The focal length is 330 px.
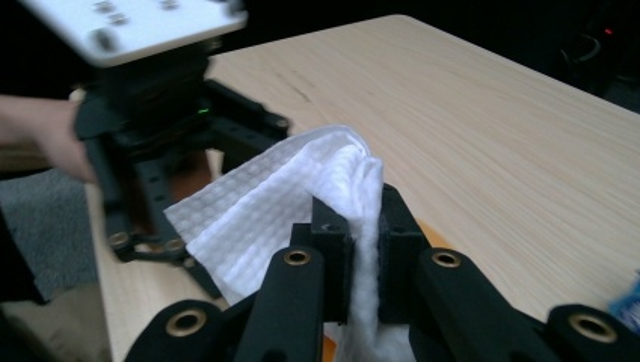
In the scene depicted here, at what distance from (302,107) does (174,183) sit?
251 millimetres

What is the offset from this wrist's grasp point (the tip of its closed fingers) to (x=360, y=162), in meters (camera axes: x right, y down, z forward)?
(0.005, -0.015, 0.003)

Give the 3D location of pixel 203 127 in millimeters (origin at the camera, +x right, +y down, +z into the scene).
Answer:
(-62, -29, 176)

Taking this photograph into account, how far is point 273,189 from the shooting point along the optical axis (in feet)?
0.356

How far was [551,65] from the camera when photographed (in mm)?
1445

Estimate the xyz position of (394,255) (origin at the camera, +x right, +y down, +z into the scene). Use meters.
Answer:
(0.018, 0.017, 0.076)

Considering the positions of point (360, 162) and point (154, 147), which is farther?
point (154, 147)

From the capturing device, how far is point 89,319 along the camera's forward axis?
0.947ft

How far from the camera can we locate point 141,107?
14.7 centimetres

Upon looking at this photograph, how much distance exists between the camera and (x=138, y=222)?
0.153 metres

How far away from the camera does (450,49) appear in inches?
21.09

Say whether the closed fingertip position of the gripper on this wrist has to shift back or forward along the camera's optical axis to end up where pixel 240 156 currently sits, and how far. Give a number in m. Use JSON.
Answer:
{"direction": "forward", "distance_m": 0.065}

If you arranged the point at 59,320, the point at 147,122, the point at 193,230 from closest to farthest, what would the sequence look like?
1. the point at 193,230
2. the point at 147,122
3. the point at 59,320

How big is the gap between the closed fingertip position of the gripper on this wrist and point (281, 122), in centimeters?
8.9

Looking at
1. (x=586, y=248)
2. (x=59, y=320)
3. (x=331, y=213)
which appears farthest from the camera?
(x=59, y=320)

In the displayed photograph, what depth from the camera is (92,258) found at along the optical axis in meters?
1.029

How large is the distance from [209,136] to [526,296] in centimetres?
23.9

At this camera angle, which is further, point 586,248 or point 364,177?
point 586,248

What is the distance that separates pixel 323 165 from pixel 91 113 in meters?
0.119

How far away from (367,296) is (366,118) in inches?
13.05

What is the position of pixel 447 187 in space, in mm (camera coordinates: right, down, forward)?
(122, 5, 309)

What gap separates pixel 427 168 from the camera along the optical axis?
0.330 metres

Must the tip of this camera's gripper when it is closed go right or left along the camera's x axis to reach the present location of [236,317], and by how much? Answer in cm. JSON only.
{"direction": "left", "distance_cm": 2.5}

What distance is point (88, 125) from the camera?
0.496 ft

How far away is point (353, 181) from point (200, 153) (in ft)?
0.416

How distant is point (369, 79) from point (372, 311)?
42.4 centimetres

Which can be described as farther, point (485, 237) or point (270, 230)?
point (485, 237)
